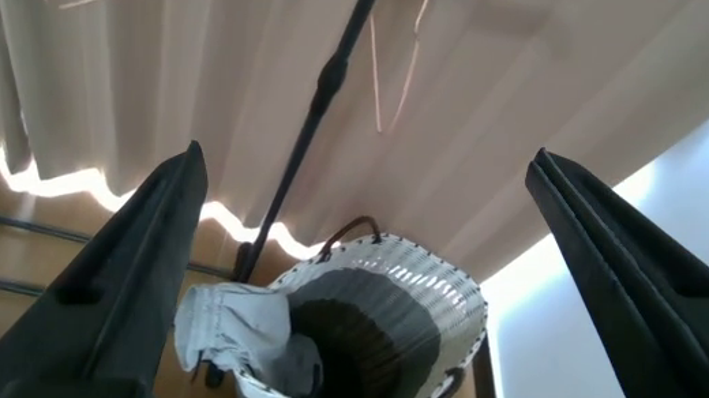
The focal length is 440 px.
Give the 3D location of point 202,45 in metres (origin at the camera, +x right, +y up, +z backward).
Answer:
(-0.310, 0.313, -0.884)

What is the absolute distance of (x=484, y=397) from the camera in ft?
4.396

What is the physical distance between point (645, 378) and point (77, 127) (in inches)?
48.64

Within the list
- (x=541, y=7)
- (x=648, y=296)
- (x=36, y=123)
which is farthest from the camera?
(x=36, y=123)

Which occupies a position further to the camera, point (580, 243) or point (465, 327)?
point (465, 327)

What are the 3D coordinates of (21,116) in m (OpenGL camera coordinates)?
(-0.818, 0.202, -1.048)

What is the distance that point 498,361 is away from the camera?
131.9 cm

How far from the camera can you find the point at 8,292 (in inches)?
39.64

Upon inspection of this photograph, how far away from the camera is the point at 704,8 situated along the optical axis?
0.827 metres

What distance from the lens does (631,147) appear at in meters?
1.062

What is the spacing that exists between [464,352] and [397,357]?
0.974 feet

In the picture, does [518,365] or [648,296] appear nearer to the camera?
[648,296]

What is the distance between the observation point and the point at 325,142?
1133mm

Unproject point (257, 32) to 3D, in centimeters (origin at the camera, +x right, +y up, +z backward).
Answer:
(-19.3, 33.0, -86.0)

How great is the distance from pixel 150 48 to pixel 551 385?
1209 millimetres

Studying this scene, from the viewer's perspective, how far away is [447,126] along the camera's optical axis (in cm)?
108.0

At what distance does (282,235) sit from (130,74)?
0.655 meters

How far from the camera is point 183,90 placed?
98.1 centimetres

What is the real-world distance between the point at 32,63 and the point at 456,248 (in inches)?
47.71

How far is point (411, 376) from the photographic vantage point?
3.494ft

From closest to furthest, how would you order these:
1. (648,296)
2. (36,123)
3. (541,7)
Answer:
(648,296) → (541,7) → (36,123)

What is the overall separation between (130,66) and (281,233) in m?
0.667

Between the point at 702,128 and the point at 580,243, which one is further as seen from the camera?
the point at 702,128
